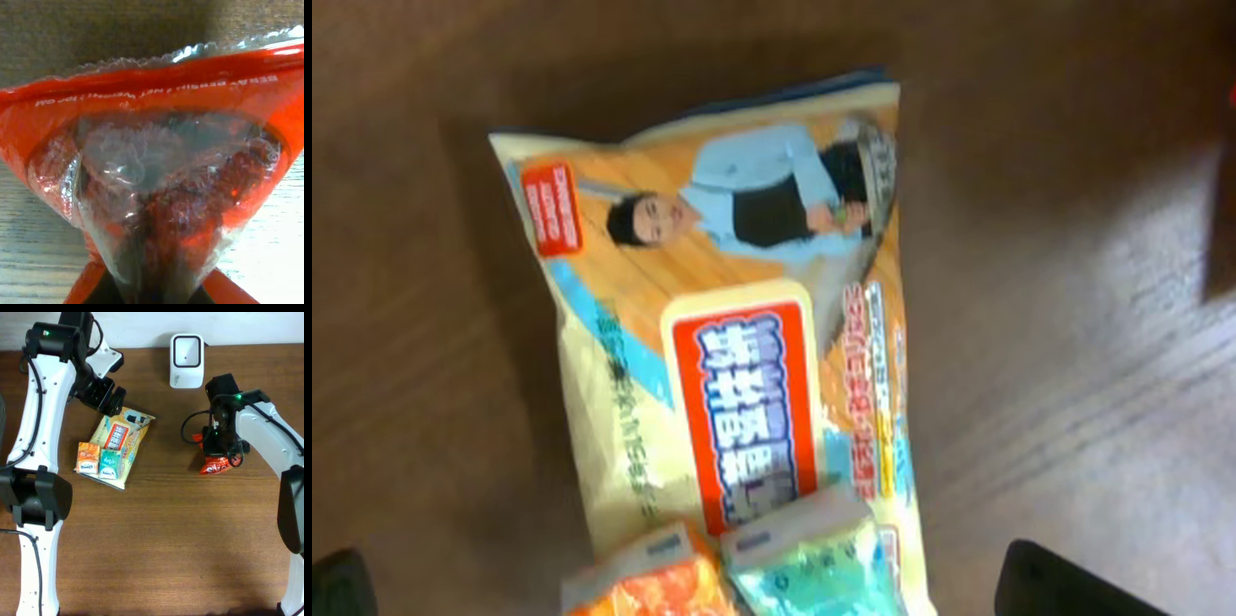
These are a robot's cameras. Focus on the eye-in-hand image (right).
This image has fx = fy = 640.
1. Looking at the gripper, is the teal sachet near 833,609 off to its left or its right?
right
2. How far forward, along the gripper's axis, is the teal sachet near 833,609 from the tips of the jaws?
8.1 cm
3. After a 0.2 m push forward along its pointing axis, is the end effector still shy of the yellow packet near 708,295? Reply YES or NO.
NO
